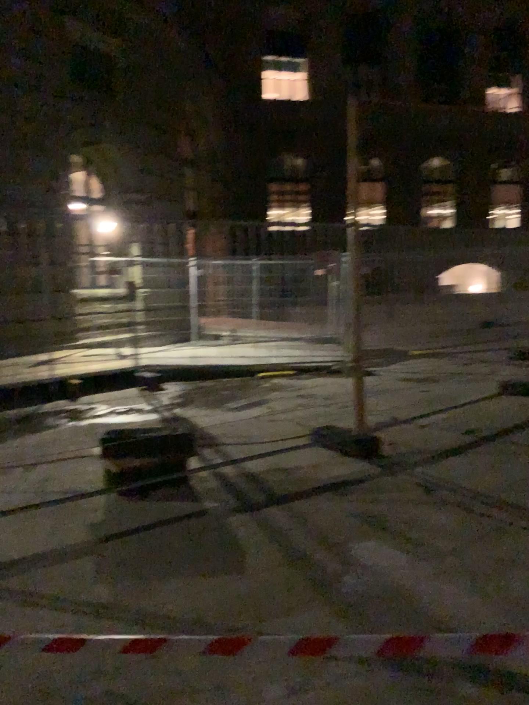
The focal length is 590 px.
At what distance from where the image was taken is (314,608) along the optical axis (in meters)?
2.66

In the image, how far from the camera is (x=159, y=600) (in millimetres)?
2777

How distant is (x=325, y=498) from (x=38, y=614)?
2001mm

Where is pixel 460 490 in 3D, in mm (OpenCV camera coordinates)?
(1362, 1007, 4062)

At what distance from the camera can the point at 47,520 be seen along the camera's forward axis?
149 inches

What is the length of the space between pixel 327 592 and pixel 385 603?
0.92 ft

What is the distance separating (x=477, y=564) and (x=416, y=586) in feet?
1.33

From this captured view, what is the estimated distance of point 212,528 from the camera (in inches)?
141

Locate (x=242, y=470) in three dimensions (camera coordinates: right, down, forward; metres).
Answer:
(-0.17, 1.01, 4.68)

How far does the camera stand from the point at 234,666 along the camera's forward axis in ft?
7.18

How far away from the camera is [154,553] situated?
327 centimetres

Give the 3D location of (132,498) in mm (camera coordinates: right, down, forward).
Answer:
(-921, 1080, 4121)

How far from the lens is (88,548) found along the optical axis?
337 centimetres

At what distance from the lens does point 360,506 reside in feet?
12.7

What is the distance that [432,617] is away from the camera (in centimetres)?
255
